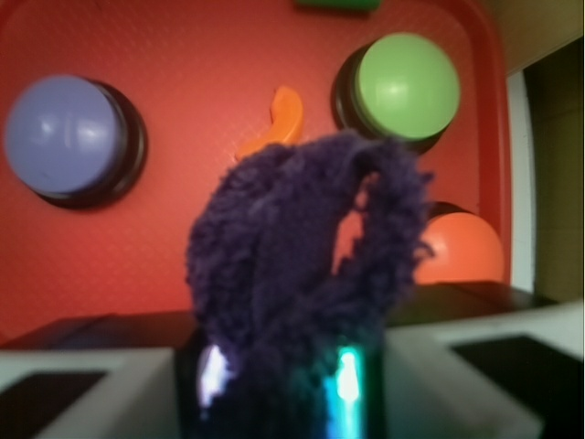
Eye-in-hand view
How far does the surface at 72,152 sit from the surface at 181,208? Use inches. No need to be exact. 3 inches
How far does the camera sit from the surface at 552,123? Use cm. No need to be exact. 22 centimetres
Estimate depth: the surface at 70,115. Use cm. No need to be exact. 17 centimetres
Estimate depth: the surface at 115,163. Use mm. 178 millimetres
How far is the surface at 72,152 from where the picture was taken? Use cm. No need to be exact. 17 centimetres
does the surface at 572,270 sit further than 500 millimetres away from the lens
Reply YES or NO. NO
